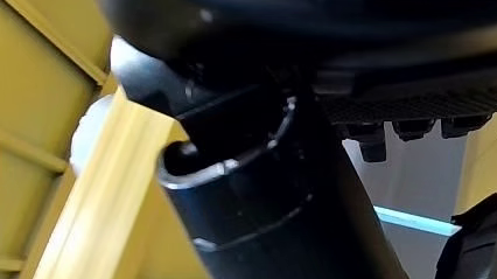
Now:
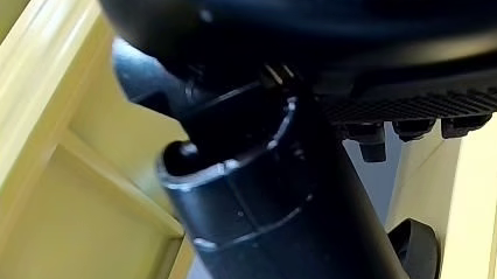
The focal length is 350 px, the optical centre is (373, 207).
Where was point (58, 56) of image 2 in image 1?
hidden
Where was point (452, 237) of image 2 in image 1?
out of view
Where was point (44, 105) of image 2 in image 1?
hidden
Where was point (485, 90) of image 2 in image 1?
on the gripper
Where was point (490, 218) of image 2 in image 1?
out of view
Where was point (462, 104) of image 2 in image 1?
on the gripper
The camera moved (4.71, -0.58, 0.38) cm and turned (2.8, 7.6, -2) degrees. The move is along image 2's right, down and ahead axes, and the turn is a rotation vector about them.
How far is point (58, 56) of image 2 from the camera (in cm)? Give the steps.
Same point in image 1: hidden, so can't triangulate
Depth ≈ 26.4 cm
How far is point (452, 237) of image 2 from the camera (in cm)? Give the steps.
Same point in image 1: out of view, so can't triangulate
Depth ≈ 40.2 cm
